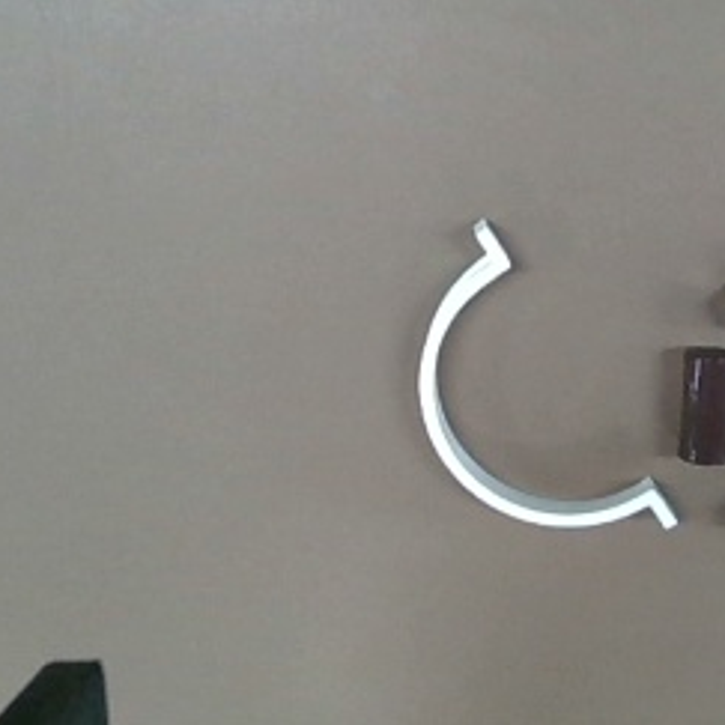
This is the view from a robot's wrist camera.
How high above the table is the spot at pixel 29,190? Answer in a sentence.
It's 0.0 cm up.
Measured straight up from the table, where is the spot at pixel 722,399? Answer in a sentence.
Its height is 2.2 cm.
